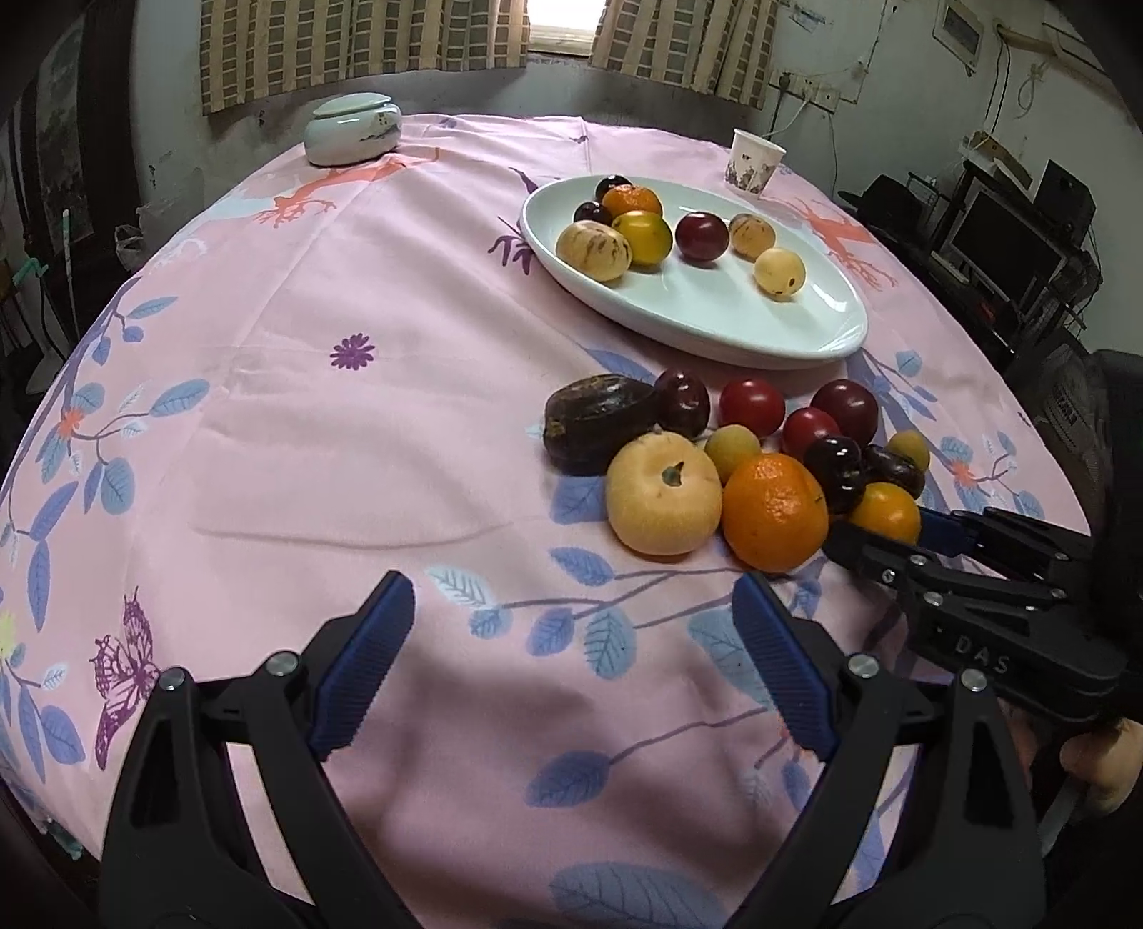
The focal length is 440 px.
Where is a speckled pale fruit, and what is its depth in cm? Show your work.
Pixel: (661, 488)
Edges: (663, 432), (663, 556)
Apparent size = 556 - 432 = 124 px
Real size ~ 4.4 cm
Distance = focal length * real size / apparent size = 440 * 4.4 / 124 = 15.6 cm
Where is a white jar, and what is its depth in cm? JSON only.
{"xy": [355, 127], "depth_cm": 37.8}
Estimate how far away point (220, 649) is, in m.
0.106
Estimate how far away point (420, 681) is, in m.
0.118
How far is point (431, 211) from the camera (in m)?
0.314
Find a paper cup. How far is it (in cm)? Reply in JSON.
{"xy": [756, 159], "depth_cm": 42.0}
